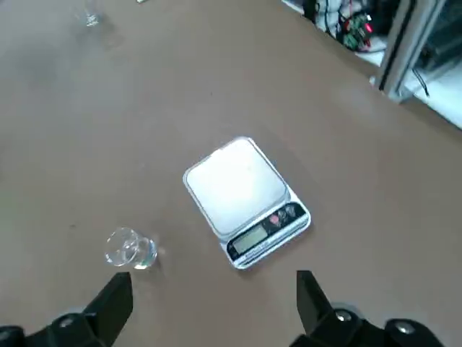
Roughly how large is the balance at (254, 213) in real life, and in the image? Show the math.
Physical size ~ 19.8 cm
Edges: (214, 152), (276, 247)
Size in the image = sqrt((276 - 214)**2 + (247 - 152)**2) = 113 px
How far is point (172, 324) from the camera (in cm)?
43.1
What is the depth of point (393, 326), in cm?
9.1
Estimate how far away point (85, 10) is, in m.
0.867
